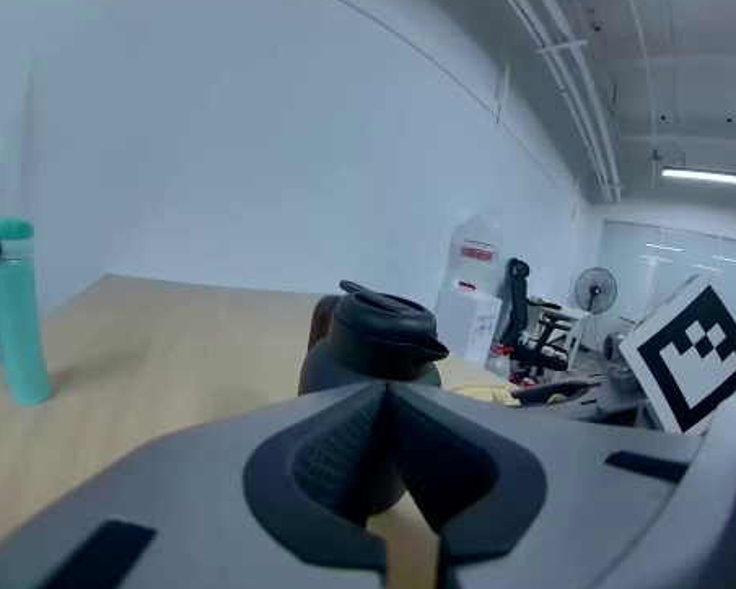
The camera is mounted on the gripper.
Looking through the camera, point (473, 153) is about 145.4 cm away.
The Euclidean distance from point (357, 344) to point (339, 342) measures 1.8 cm.
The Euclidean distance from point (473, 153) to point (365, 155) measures 89.0 cm.
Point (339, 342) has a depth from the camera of 20.9 cm.
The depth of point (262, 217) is 93.8 cm.
